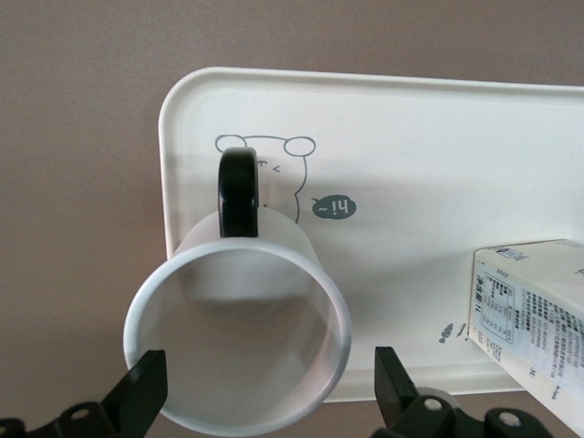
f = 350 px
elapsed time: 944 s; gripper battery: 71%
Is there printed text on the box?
Yes, the box has printed text on its side.
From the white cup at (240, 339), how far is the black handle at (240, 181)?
About 11.5cm
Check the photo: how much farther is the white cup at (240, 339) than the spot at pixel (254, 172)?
About 6.8cm
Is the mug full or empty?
The mug looks empty.
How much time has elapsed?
944 s
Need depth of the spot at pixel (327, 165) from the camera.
About 22.2cm
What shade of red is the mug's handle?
It's black, not red.
